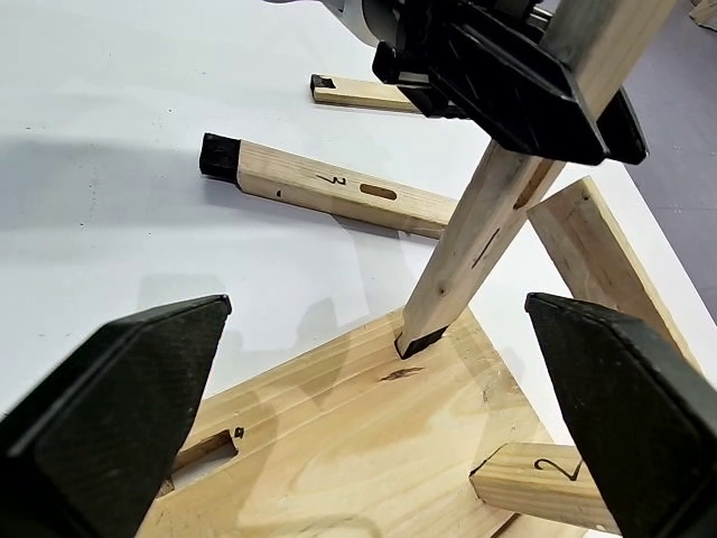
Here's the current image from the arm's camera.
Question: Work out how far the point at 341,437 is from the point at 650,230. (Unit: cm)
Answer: 44.9 cm

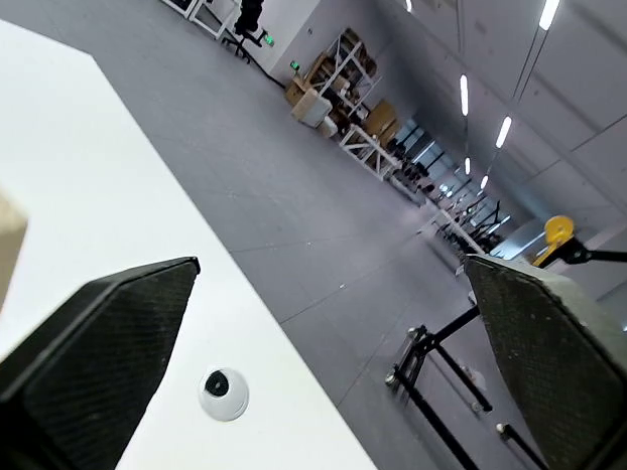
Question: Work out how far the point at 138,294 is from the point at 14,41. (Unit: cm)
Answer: 71.2 cm

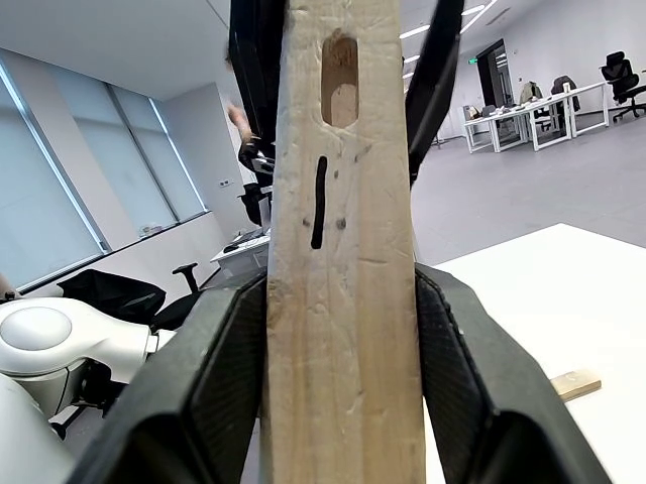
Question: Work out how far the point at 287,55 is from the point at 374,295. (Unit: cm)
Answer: 7.0 cm

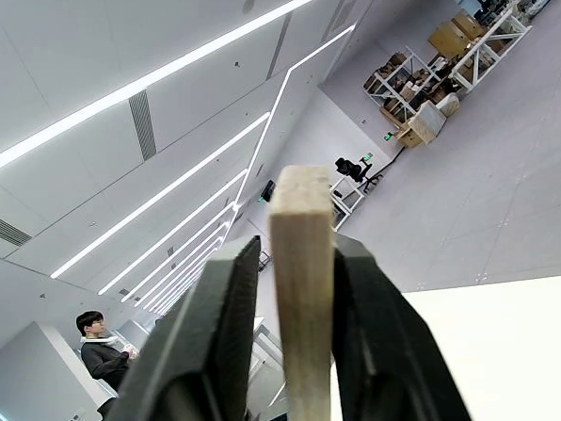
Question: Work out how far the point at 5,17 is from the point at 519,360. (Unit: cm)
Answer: 212.8 cm

